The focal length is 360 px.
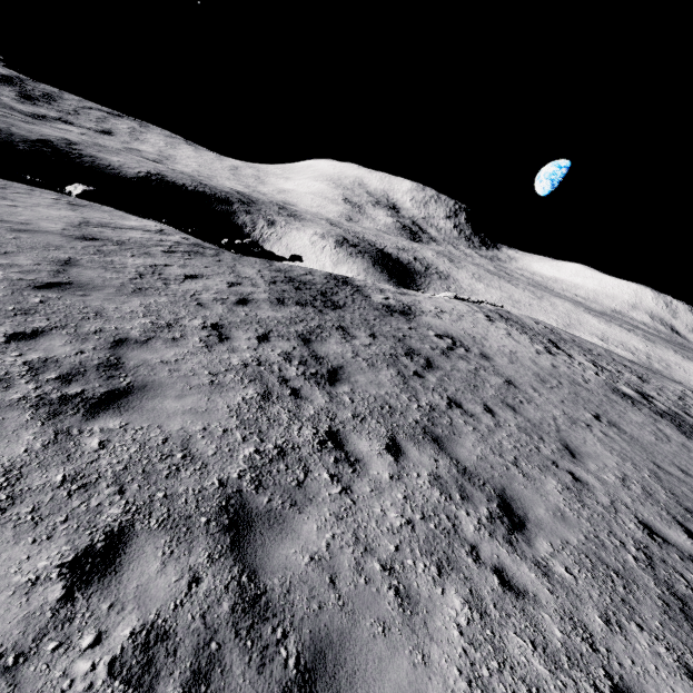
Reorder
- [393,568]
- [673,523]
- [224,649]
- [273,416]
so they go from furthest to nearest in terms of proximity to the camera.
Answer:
[673,523] → [273,416] → [393,568] → [224,649]

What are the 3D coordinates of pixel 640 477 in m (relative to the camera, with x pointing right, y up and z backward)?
(6.71, -3.01, -8.07)

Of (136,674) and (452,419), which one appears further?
(452,419)

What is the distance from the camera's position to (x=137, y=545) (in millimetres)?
3006

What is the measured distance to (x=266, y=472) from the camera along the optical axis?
441 cm

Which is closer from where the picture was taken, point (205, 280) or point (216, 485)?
point (216, 485)

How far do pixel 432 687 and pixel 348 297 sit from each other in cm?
1347

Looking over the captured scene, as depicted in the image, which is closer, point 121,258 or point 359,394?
point 359,394

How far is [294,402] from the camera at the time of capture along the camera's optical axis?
20.4 feet

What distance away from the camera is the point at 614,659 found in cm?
353

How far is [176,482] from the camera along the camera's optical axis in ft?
12.4

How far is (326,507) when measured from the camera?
4214mm

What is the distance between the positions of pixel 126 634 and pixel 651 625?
5.45 meters

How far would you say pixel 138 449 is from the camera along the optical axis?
13.1 feet

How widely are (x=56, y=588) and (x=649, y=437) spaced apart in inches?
577

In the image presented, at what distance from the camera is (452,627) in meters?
3.32

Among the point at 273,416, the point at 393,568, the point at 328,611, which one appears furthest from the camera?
the point at 273,416

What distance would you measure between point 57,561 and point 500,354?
15171 mm

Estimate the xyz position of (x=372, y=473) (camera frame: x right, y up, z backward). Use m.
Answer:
(0.37, -1.82, -5.08)

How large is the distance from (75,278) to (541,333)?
27.0 metres

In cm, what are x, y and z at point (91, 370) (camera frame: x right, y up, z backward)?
(-361, -35, -506)

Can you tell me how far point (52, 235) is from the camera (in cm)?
998

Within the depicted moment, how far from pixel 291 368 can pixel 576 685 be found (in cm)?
589
